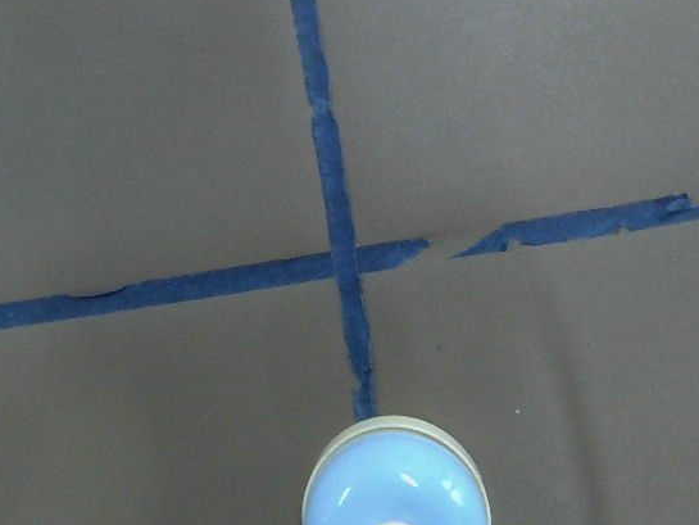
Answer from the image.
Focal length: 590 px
The distance from the surface at 370,48 to the surface at 635,271 is 12.9 cm.
In camera coordinates, the surface at 308,99 has a depth of 22.9 cm.
The depth of the surface at 635,271 is 21.4 cm.
Relative to the camera, the surface at 493,447 sits at a depth of 21.5 cm.
The distance between the lens and the surface at 370,48 is 22.8 cm.
